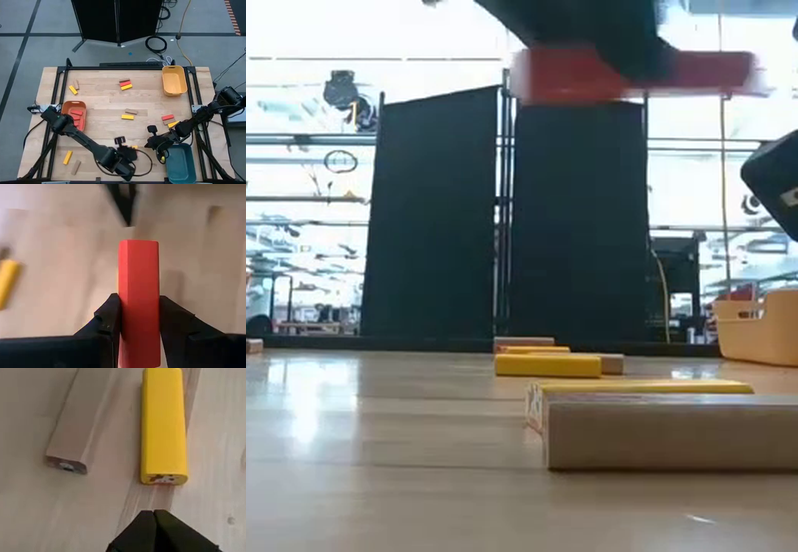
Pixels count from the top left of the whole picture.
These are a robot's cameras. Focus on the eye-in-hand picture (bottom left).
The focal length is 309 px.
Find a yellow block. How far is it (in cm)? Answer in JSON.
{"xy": [163, 424], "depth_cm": 17.2}
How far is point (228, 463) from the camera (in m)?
0.176
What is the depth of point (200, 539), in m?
0.079
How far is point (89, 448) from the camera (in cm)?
17.5
